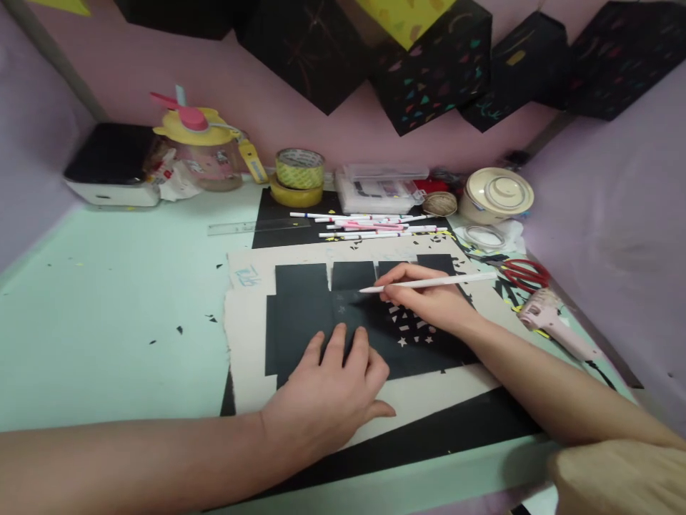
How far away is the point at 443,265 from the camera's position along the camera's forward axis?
0.37 m

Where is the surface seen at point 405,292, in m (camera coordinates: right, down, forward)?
(0.064, 0.046, 0.229)

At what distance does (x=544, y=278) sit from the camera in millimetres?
412

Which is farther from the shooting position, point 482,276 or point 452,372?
point 452,372

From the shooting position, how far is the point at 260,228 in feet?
1.25

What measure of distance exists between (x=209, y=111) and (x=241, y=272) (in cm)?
29.9

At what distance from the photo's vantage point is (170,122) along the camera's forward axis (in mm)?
319

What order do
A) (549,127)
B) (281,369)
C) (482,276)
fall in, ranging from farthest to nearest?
(549,127)
(281,369)
(482,276)

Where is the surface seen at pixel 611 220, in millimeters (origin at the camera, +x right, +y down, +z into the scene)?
(406, -75, 331)

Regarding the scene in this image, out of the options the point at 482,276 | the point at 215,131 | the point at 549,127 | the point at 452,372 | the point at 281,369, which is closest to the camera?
the point at 482,276

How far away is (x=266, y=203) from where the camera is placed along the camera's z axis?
1.383 ft

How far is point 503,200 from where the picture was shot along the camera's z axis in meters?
0.41

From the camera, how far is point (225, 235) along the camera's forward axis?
0.36 m

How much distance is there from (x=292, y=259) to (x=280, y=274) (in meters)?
0.04

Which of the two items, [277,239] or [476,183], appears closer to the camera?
[277,239]

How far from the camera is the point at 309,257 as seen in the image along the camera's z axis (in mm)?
352

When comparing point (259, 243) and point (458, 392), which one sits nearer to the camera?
point (458, 392)

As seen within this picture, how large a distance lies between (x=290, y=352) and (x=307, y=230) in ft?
0.80

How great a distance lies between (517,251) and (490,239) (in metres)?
0.07

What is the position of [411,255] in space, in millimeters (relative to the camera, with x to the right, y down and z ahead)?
(117, -5, 386)

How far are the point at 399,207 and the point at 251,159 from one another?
0.29 meters

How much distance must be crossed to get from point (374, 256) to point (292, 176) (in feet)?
0.71

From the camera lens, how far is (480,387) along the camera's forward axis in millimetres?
268
